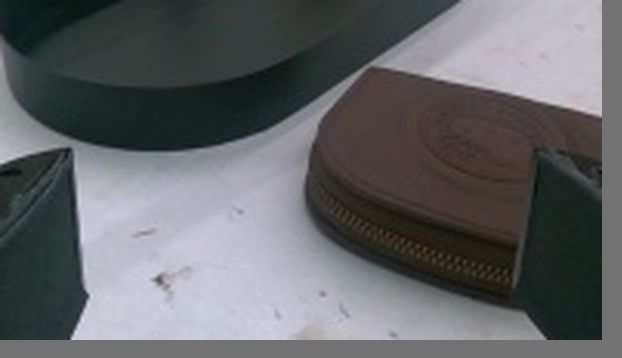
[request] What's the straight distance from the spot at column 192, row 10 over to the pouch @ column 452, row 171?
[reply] 7.5 inches
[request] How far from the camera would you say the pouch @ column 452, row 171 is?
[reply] 8.7 inches
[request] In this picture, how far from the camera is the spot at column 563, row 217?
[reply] 3.9 inches
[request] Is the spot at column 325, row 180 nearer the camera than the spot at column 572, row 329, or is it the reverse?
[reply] the spot at column 572, row 329
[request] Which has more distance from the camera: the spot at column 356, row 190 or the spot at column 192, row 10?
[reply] the spot at column 192, row 10
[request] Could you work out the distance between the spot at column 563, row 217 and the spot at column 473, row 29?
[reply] 10.8 inches
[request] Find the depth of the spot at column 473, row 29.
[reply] 14.1 inches
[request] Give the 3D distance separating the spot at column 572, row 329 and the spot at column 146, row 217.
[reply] 6.6 inches
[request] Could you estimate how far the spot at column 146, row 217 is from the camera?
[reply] 9.3 inches
